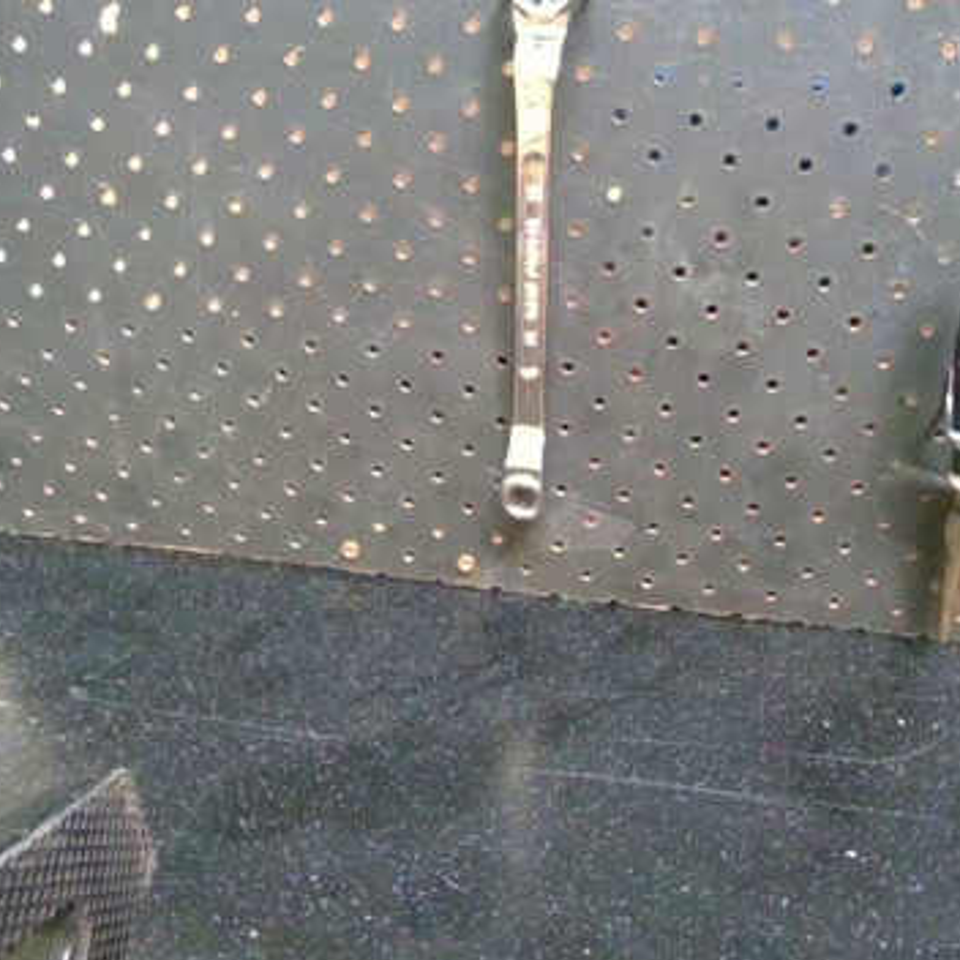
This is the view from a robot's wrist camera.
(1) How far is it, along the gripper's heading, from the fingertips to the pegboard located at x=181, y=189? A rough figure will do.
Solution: About 27 centimeters.
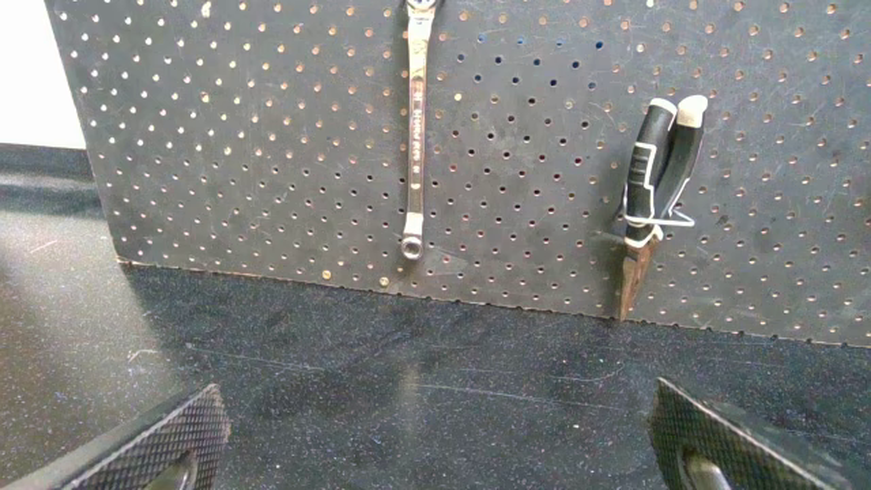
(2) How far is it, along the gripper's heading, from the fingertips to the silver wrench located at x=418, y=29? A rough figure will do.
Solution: About 25 centimeters.
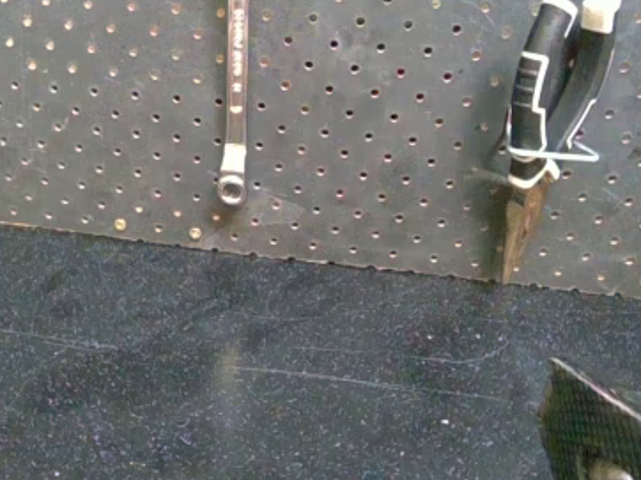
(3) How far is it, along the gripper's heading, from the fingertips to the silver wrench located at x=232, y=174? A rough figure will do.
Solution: About 24 centimeters.
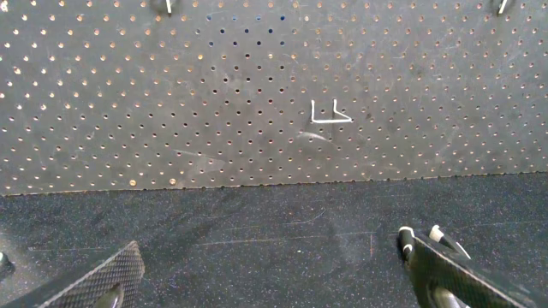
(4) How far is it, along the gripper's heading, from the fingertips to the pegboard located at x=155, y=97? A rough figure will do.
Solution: About 24 centimeters.
